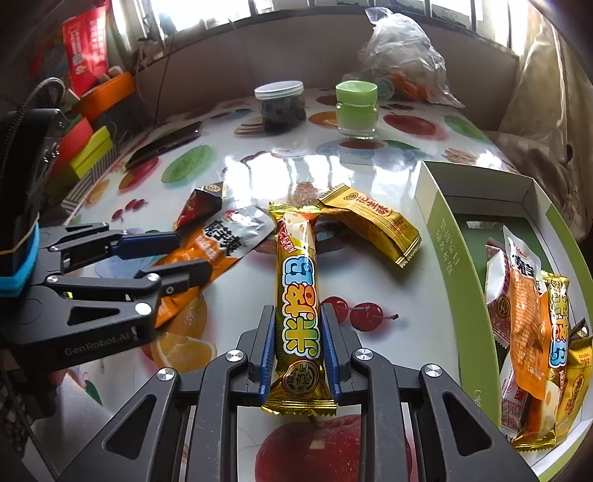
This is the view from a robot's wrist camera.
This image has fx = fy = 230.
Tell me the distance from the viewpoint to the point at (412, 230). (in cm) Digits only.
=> 14.2
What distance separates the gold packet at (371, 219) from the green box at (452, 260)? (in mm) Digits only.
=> 59
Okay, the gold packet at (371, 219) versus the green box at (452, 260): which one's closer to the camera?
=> green box
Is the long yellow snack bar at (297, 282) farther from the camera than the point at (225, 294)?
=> no
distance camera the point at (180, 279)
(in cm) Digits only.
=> 12.3
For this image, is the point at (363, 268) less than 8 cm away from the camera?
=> no
